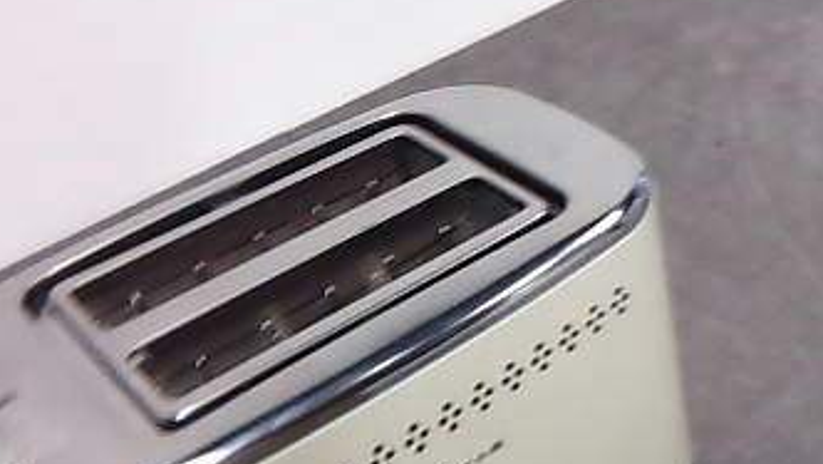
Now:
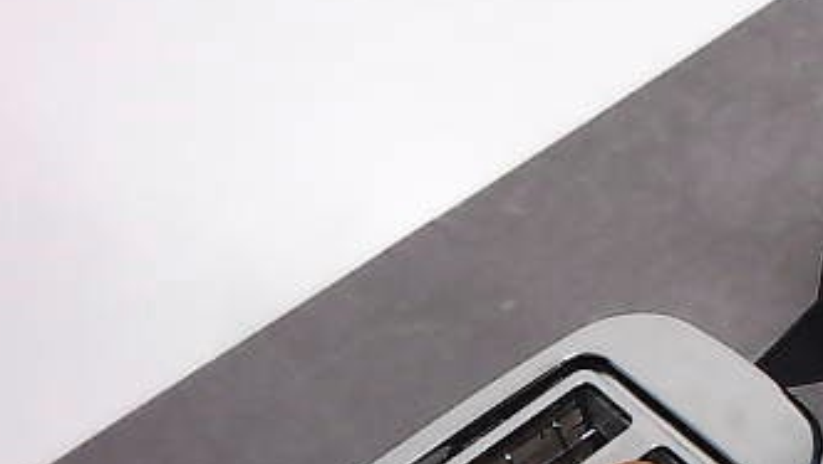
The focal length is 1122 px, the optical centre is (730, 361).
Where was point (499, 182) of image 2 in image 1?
[357, 97]
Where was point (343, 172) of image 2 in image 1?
[186, 59]
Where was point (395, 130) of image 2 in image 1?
[245, 23]
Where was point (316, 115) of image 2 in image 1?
out of view
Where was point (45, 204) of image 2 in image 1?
out of view
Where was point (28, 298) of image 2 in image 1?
out of view
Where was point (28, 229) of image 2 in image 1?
out of view
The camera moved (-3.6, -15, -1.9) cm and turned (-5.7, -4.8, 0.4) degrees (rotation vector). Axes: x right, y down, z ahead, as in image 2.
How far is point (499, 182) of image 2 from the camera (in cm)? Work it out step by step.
Match in image 1: (357, 97)
Lens distortion: small
Without the rotation = (357, 97) rotated by (5.7, 4.8, -0.4) degrees = (448, -14)
Parallax in y = -14 − 182 = -196 px
Pixels from centre = -14 − 361 = -375 px
Depth = (focal length × move down − pixels from centre × move ahead) / parallax = (1122 × (-15) − (-375) × (-1.9)) / (-196) = (-16830 − 712.5) / (-196) = -17542.5 / (-196) = 89.5 cm
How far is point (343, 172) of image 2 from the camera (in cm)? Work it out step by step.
Match in image 1: (186, 59)
Lens distortion: small
Without the rotation = (186, 59) rotated by (5.7, 4.8, -0.4) degrees = (280, -47)
Parallax in y = -47 − 172 = -219 px
Pixels from centre = -47 − 361 = -408 px
Depth = (focal length × move down − pixels from centre × move ahead) / parallax = (1122 × (-15) − (-408) × (-1.9)) / (-219) = (-16830 − 775.2) / (-219) = -17605.2 / (-219) = 80.4 cm
